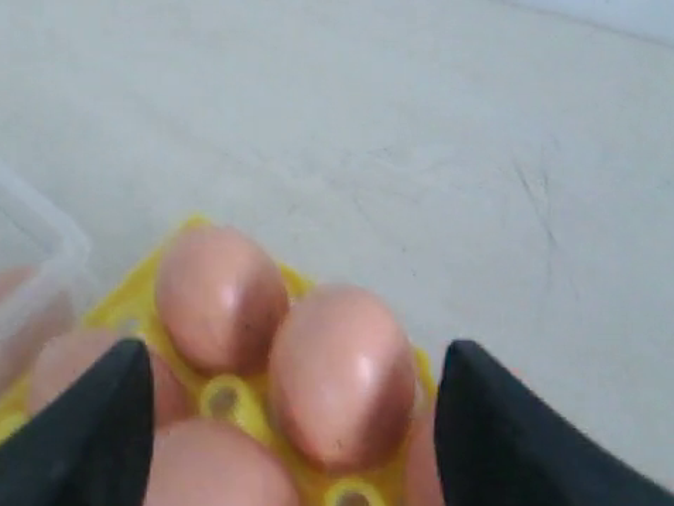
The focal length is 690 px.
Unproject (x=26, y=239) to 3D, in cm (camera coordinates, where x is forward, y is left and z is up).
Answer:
(33.3, 15.1, 0.6)

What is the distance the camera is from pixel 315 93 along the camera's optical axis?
1.178 ft

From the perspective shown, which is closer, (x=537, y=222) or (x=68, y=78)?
(x=537, y=222)

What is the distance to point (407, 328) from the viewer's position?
0.268 m

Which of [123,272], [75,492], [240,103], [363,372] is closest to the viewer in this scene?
[75,492]

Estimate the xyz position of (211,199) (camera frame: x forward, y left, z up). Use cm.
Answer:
(32.8, 6.0, 2.5)

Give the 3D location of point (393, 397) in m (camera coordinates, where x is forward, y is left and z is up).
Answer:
(0.188, -0.015, -0.038)

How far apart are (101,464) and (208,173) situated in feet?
0.858

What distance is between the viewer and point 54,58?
0.427m

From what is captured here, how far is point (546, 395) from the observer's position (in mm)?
244

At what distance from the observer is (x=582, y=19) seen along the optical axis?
350mm

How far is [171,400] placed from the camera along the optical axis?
0.674 ft

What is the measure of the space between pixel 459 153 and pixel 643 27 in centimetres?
10.9

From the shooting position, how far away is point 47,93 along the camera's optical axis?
0.405 m

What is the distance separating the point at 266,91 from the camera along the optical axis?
0.369 meters

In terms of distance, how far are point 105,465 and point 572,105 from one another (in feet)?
0.928

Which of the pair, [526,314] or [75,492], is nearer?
[75,492]

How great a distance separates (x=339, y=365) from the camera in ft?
0.604

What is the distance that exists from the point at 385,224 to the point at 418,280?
0.108 feet

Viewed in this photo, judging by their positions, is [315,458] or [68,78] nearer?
[315,458]

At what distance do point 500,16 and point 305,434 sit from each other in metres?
0.264

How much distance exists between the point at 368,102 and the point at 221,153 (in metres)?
0.078

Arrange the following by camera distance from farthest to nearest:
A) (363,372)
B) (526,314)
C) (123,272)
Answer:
(123,272) > (526,314) > (363,372)
